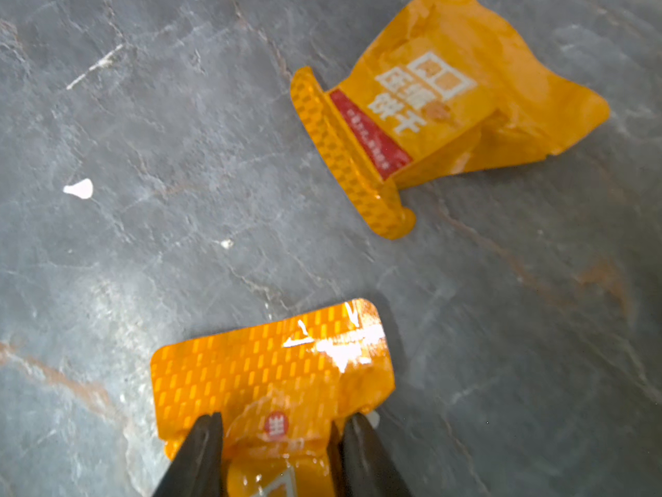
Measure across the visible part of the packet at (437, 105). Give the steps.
Actual span ≈ 7.7 cm
Edges: (332, 172), (528, 49)
Apparent span = √((528 − 332)² + (172 − 49)²) = 231 px
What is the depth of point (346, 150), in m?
0.107
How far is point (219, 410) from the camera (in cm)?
9.7
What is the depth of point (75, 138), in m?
0.126
